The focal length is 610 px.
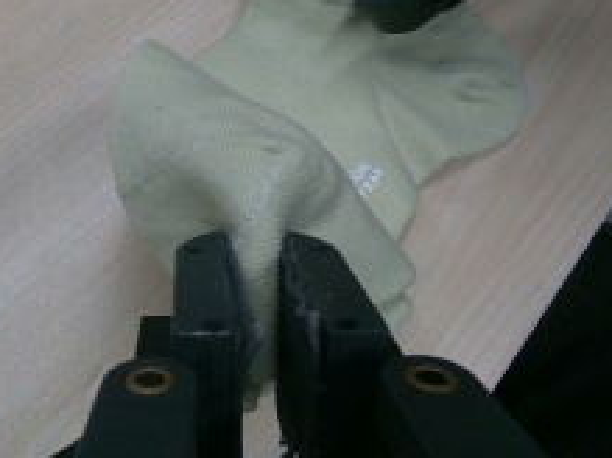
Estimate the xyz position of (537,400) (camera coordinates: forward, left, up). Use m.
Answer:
(0.285, -0.100, -0.076)

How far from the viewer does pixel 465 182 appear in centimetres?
20.4

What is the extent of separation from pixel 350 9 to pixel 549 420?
193 mm

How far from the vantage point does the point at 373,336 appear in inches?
2.85

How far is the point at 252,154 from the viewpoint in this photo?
0.100 metres

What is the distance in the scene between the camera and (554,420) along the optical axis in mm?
281

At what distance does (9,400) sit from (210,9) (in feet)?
0.446

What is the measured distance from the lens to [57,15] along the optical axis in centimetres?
18.0

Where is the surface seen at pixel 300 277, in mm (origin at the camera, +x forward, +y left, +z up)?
(85, 1, -7)

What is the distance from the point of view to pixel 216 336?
7.0 centimetres

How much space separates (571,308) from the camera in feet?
1.078

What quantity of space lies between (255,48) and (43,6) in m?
0.068

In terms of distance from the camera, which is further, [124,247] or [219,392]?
[124,247]

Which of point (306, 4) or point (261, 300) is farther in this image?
point (306, 4)

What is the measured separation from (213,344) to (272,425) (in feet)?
0.299

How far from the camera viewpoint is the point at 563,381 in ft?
0.967

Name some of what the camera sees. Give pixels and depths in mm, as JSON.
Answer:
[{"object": "knitted cloth", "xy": [269, 185], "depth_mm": 99}]

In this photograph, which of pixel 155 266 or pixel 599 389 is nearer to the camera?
pixel 155 266
